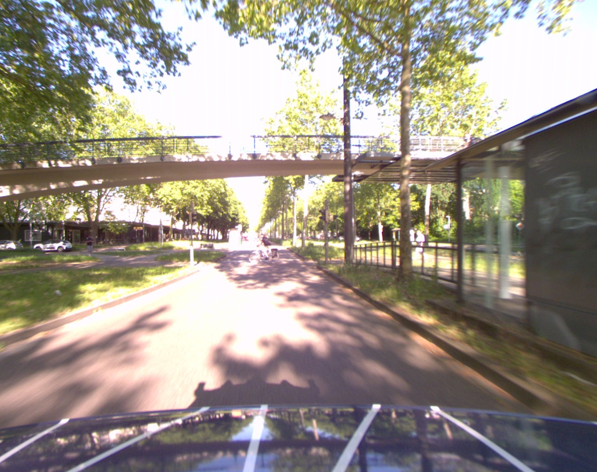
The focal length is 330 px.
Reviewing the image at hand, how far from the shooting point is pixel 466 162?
16.7 feet

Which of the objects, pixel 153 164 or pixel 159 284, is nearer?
pixel 159 284

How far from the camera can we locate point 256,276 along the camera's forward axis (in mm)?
13680

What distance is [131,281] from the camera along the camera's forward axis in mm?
10776

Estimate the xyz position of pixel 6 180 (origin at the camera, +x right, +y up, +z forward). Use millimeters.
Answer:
(-15160, 2858, 15615)

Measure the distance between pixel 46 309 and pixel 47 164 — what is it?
38.2 ft

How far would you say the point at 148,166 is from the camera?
54.1ft

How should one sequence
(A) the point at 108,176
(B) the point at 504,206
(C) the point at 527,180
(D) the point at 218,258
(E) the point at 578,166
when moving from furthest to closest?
(D) the point at 218,258 > (A) the point at 108,176 > (B) the point at 504,206 > (C) the point at 527,180 > (E) the point at 578,166

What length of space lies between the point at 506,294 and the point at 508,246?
2.44ft

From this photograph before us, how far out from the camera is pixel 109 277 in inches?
455

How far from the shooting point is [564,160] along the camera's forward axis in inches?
142

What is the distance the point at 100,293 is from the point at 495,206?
903cm

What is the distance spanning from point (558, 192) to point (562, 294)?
3.31 ft

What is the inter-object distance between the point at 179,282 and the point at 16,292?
494 centimetres

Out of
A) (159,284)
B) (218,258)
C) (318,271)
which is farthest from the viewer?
(218,258)

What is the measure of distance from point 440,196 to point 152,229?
5725 centimetres

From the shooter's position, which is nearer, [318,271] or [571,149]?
[571,149]

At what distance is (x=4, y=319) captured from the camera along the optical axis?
5703 mm

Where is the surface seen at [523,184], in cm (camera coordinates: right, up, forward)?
(259, 61, 423)

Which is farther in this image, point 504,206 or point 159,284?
point 159,284

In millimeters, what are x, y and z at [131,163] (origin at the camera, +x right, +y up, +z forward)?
(-8391, 3572, 15652)

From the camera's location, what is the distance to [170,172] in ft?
56.2

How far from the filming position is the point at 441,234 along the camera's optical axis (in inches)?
2577
